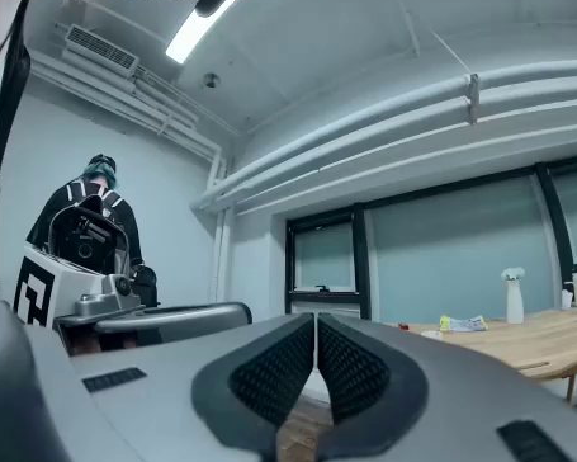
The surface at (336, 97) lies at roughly one hundred seventy-one centimetres from the camera.
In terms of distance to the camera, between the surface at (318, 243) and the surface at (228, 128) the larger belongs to the surface at (228, 128).
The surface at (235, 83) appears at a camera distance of one hundred ninety-six centimetres.
